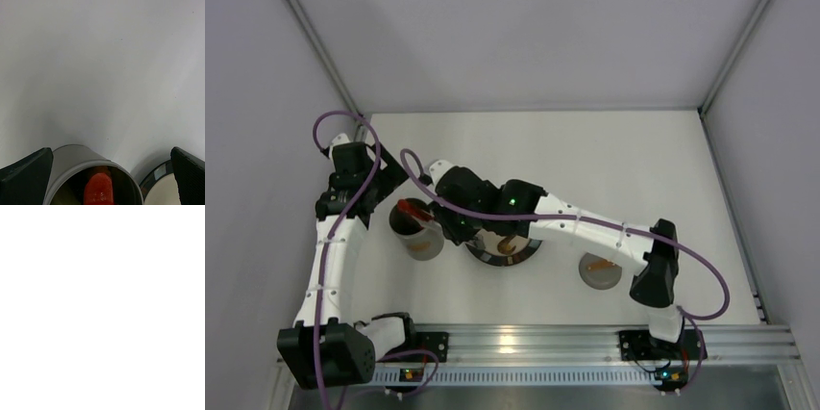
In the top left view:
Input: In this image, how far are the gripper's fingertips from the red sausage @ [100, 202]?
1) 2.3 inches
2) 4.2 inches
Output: 1
